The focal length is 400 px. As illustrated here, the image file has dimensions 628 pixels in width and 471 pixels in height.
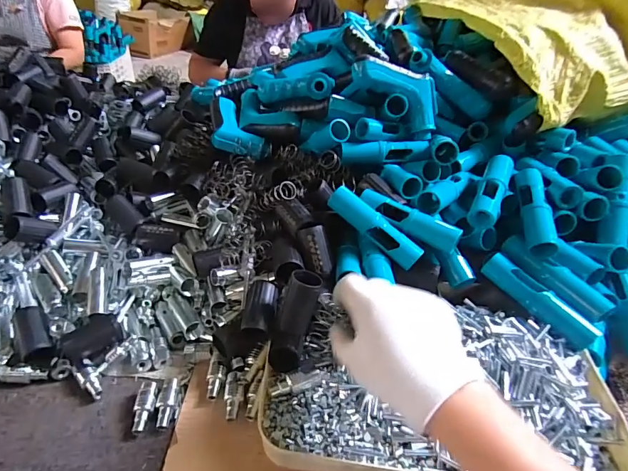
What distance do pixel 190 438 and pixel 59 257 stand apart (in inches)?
12.67

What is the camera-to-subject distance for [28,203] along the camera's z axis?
0.549 meters

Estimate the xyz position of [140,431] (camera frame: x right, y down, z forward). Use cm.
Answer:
(-17.4, 19.6, 39.1)

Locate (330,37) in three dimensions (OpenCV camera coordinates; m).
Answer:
(0.025, -0.330, 0.674)

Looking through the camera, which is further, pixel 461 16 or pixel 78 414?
pixel 461 16

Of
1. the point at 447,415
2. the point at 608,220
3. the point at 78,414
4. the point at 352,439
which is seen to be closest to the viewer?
the point at 447,415

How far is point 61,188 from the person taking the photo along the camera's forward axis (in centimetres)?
59.1

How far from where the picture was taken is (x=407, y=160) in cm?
56.1

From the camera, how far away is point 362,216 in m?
0.468

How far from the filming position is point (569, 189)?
49.1 cm

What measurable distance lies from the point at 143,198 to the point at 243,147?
0.600ft

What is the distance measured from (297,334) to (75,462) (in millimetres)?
245

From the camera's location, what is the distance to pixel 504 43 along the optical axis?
1.921ft

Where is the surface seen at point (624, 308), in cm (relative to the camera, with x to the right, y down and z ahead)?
(34.1, 8.0, 47.3)

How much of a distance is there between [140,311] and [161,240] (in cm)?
12.3

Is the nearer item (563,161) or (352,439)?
(352,439)

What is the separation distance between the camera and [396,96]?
0.548 m

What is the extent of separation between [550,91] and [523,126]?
0.055 m

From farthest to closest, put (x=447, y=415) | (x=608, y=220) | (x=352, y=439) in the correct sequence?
(x=608, y=220) → (x=352, y=439) → (x=447, y=415)

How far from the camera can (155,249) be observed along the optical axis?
1.935 ft

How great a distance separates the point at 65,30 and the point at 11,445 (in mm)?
1653

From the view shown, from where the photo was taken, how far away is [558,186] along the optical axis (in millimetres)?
497
